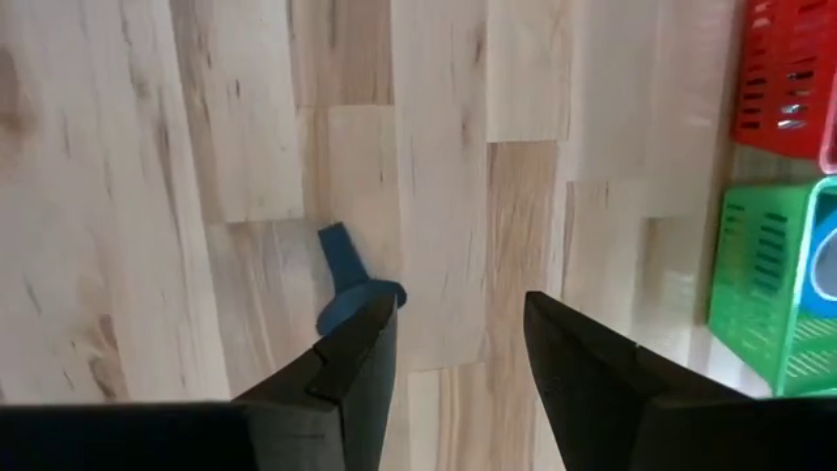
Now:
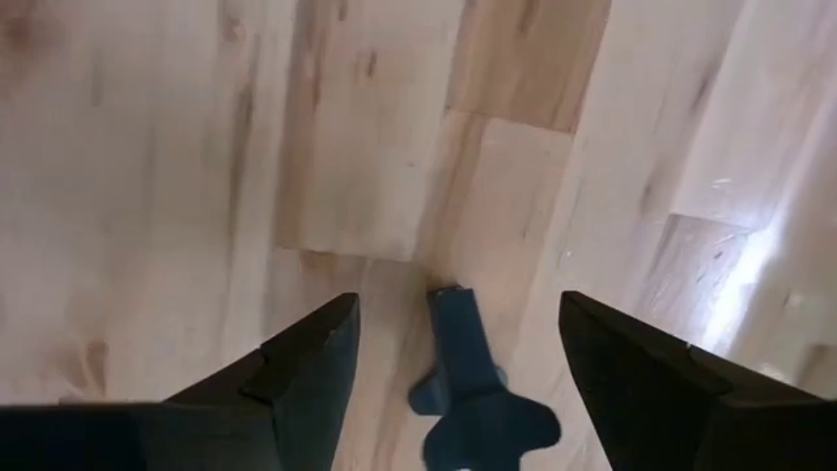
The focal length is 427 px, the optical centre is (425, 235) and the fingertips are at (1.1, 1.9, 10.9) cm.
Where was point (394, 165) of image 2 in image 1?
[272, 152]
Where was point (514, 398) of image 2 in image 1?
[375, 282]
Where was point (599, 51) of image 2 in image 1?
[392, 42]
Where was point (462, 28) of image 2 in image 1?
[291, 53]
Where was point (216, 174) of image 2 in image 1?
[155, 185]
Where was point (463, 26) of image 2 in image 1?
[292, 52]
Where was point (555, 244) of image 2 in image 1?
[406, 183]
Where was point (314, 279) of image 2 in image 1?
[240, 242]
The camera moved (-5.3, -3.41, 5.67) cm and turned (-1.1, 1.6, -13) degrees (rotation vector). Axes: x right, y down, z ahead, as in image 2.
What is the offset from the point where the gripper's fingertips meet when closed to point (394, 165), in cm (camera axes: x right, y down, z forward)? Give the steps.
Match in image 1: (272, 152)
Lens distortion: small
With the camera's turn undone = (272, 152) rotated by (1.1, -1.6, 13) degrees = (282, 108)
Parallax in x = 282 - 394 = -112 px
Pixels from centre = 282 - 425 = -143 px
Depth = (focal length · move right - pixels from centre · move ahead) / parallax = (427 · (-5.3) - (-143) · 5.67) / (-112) = (-2263.1 - (-810.81)) / (-112) = -1452.29 / (-112) = 13.0 cm
Right of the camera = (x - centre x) · depth / focal length = (394 - 425) · 13.0 / 427 = -0.9 cm
Down from the camera = (y - centre y) · depth / focal length = (165 - 235) · 13.0 / 427 = -2.1 cm
From the fingertips = (right, down, depth) - fingertips = (-0.9, -2.1, 13.0) - (1.1, 1.9, 10.9) = (-2.0, -4.0, 2.1) cm
Between the fingers? no
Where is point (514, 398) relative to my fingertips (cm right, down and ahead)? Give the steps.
Match in image 1: (375, 282)
Lens distortion: small
With the camera's turn undone = (375, 282) rotated by (1.1, -1.6, 13) degrees = (355, 260)
Parallax in x = 355 - 514 = -159 px
Pixels from centre = 355 - 425 = -70 px
Depth = (focal length · move right - pixels from centre · move ahead) / parallax = (427 · (-5.3) - (-70) · 5.67) / (-159) = (-2263.1 - (-396.9)) / (-159) = -1866.2 / (-159) = 11.7 cm
Right of the camera = (x - centre x) · depth / focal length = (514 - 425) · 11.7 / 427 = 2.4 cm
Down from the camera = (y - centre y) · depth / focal length = (398 - 235) · 11.7 / 427 = 4.5 cm
From the fingertips = (right, down, depth) - fingertips = (2.4, 4.5, 11.7) - (1.1, 1.9, 10.9) = (1.3, 2.6, 0.8) cm
Between the fingers? no
